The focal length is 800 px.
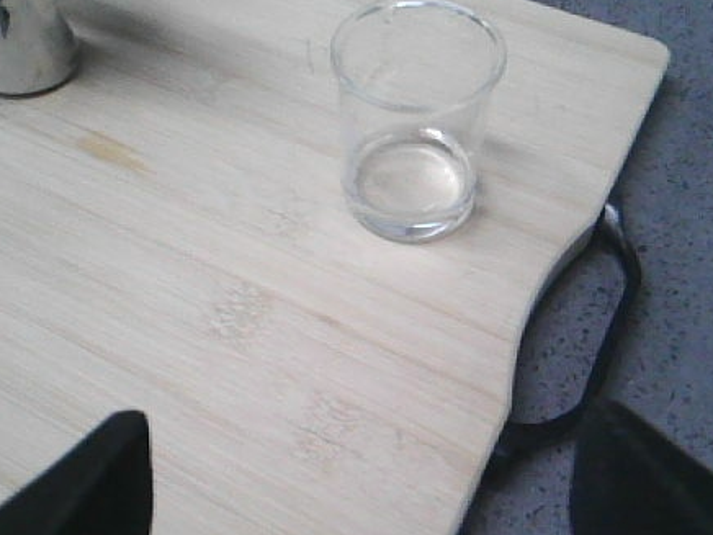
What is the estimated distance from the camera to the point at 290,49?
31.4 centimetres

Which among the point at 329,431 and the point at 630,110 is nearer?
the point at 329,431

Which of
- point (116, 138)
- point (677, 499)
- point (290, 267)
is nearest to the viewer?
point (677, 499)

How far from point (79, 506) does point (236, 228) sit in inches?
6.97

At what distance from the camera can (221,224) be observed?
0.262m

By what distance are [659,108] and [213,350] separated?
0.674ft

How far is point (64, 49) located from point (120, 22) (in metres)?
0.034

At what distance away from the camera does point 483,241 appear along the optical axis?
0.846 ft

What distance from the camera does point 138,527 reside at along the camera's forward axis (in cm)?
10.6

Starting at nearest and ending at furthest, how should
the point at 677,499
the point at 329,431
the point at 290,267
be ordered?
the point at 677,499, the point at 329,431, the point at 290,267

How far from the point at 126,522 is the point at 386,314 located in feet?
0.477

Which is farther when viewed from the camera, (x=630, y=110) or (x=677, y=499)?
(x=630, y=110)

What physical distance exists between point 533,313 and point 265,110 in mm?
121

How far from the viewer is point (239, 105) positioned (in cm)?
29.5

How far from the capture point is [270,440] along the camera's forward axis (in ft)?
0.714

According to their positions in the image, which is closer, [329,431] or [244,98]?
[329,431]

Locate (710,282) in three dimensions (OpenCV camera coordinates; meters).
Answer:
(0.120, 0.005, 0.271)

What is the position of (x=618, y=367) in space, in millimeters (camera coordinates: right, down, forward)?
(82, 31, 251)

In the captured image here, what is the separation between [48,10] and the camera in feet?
0.940

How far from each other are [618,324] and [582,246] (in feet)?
0.115

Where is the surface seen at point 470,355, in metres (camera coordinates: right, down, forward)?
(0.033, 0.026, 0.233)

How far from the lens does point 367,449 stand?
0.710 ft

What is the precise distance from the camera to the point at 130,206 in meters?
0.266
